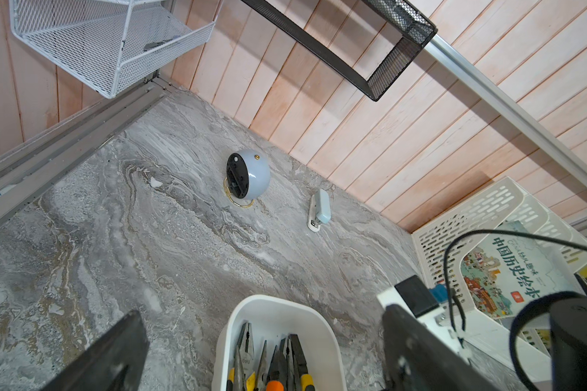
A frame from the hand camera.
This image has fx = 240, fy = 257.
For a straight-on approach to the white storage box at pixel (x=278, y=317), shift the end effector 2.1 cm to the right and 23.1 cm down.
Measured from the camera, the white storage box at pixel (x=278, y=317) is 34.4 cm away.
